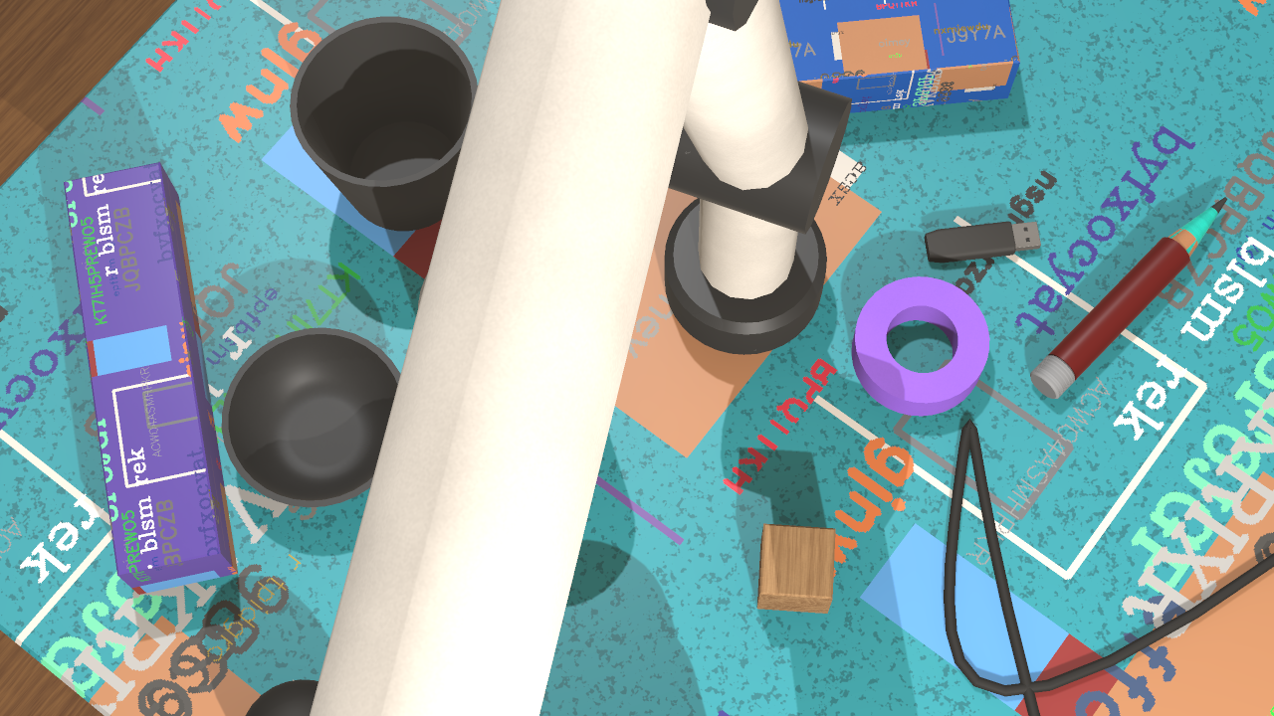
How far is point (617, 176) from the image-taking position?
39.7 cm

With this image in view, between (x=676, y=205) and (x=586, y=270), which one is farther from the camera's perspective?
(x=676, y=205)

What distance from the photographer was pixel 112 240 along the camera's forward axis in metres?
0.919

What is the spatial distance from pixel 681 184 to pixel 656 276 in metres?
0.155

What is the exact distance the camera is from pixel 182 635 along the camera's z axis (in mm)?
899

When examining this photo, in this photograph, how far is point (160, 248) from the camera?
3.008 ft

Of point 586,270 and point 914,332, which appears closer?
point 586,270

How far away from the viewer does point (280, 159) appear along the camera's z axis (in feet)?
3.192

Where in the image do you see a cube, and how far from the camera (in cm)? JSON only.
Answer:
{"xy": [796, 568], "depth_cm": 87.3}

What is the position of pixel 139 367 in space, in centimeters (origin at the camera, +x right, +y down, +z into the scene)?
(-21.7, 0.4, 89.9)

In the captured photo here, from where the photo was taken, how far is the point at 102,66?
69.58 inches

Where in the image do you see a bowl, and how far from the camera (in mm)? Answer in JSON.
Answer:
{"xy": [310, 416], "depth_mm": 927}

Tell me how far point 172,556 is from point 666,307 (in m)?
0.247

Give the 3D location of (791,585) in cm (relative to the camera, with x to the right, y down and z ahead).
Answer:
(6.5, 9.6, 87.0)

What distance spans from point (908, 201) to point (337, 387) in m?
0.277

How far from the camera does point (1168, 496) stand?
912 mm

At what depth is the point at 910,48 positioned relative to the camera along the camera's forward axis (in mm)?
944

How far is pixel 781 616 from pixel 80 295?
34.0 cm
